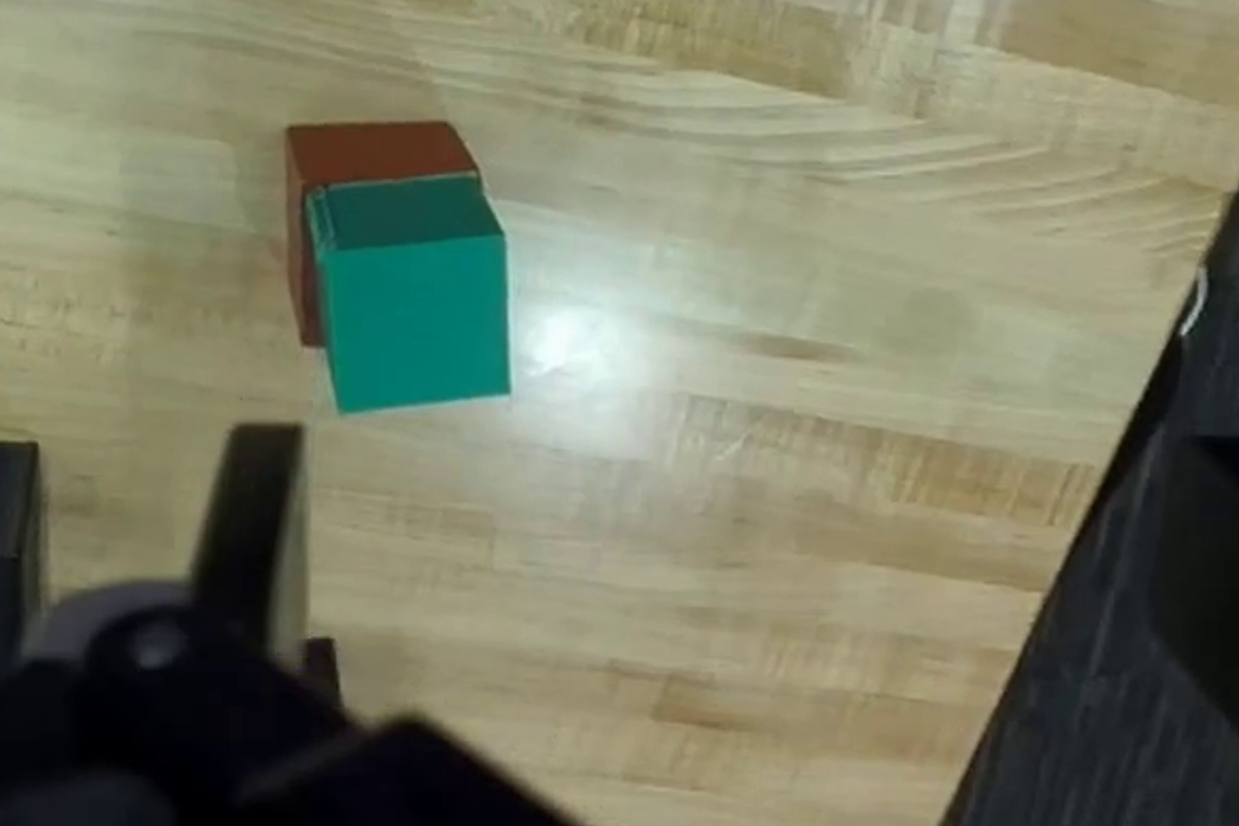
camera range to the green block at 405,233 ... 0.384 meters
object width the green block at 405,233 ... 0.045 meters
